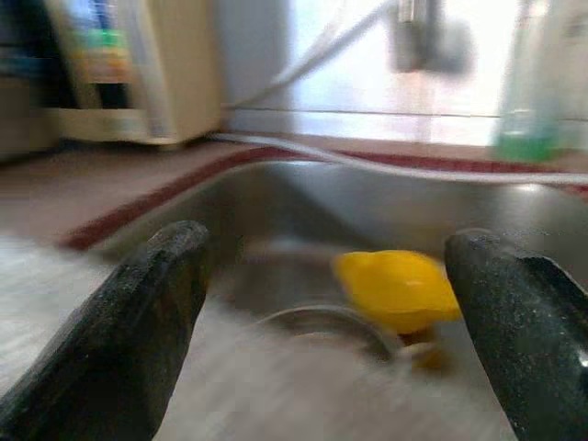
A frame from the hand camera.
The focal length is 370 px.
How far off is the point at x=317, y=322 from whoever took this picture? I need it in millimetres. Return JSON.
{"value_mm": 379}
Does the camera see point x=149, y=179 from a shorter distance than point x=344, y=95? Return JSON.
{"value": true}
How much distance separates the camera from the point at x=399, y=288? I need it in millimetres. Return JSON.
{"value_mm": 423}
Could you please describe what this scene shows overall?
This is a blurry close view of a metal sink basin with a bright yellow object and a round metallic rim inside it, and two dark gripper fingers at the sides. Behind the basin are a dark red edge, a pale tiled wall and a cream-coloured box-like object on the left. A clear and green object stands at the right.
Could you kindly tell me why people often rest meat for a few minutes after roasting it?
Resting helps the meat hold on to its juices when it is cut.
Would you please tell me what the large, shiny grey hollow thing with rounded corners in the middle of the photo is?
It is a metal sink basin.
